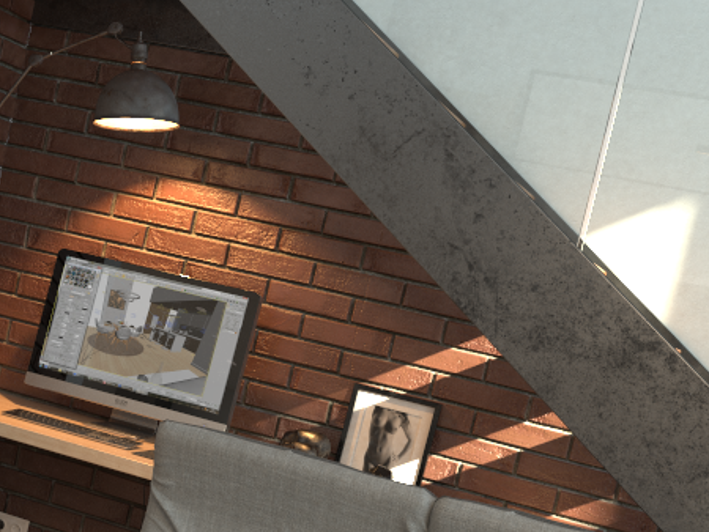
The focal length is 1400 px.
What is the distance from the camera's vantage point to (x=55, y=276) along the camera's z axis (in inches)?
177

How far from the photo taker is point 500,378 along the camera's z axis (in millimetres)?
4266

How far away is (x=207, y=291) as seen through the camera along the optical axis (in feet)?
14.3

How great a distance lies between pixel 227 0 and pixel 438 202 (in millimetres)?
692

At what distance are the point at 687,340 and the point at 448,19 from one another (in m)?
0.87

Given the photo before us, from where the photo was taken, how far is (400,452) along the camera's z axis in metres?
4.30

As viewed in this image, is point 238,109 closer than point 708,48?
No

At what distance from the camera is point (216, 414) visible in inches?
169

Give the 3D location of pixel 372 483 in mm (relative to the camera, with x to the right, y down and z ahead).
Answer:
(39, 460, 2950)

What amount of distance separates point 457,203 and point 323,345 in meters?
1.41

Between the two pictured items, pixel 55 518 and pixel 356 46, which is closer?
pixel 356 46

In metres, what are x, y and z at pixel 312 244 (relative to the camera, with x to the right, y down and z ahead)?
(-0.13, -0.07, 4.45)

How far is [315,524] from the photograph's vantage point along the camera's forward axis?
3.01 m

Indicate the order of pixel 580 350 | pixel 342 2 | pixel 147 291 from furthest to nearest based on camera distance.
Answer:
pixel 147 291 → pixel 342 2 → pixel 580 350

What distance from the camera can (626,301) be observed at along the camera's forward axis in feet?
9.85

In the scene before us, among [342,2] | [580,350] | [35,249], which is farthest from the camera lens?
[35,249]

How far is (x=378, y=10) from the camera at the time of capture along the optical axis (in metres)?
3.23

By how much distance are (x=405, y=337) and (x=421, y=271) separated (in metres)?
0.21

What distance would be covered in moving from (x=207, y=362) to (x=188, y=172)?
66 centimetres

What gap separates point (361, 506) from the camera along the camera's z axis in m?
2.96

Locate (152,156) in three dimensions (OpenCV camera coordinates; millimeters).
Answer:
(-667, -362, 4610)

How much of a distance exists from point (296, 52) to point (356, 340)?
1.37 meters

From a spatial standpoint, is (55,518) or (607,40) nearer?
(607,40)
